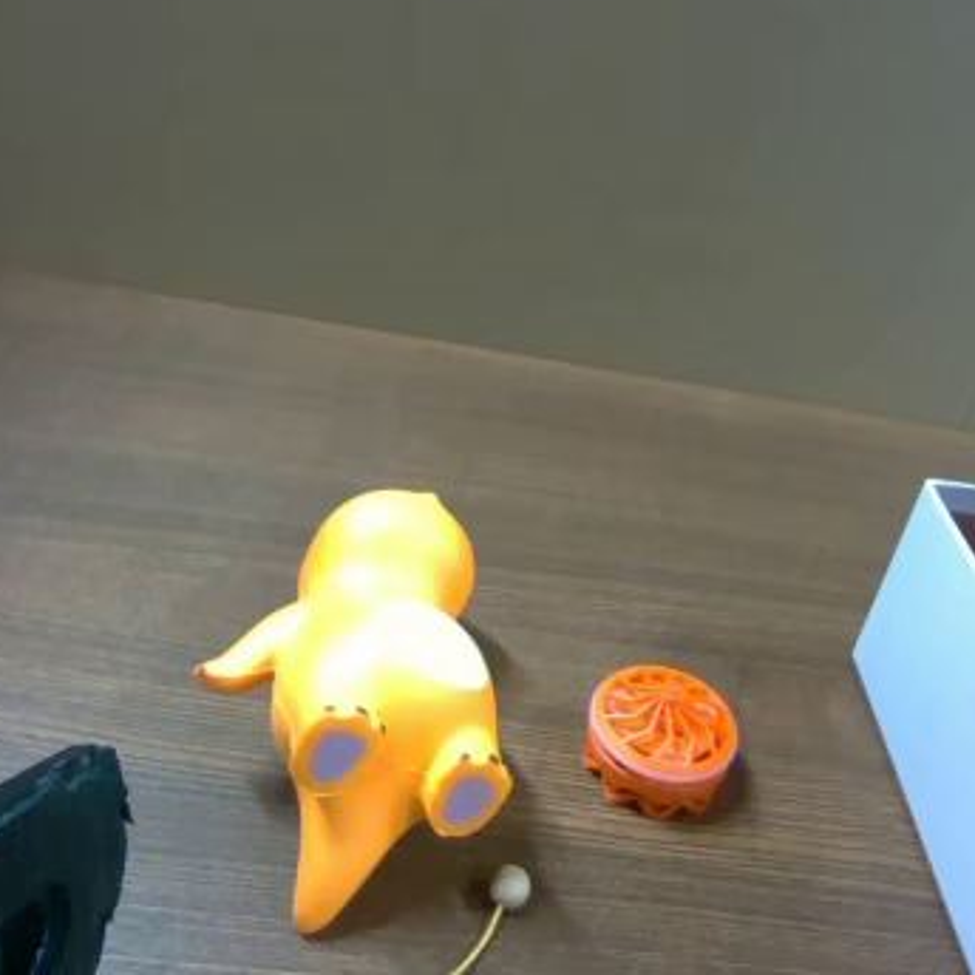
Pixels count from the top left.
The along-axis distance from the fingertips to the toy works out to 121 millimetres.
Horizontally, the disc is offset from the gripper to the right.
Projected onto the approach axis, the distance from the fingertips to the disc comes to 165 millimetres.
Measured sideways from the fingers, the position of the toy is 49 millimetres to the left.
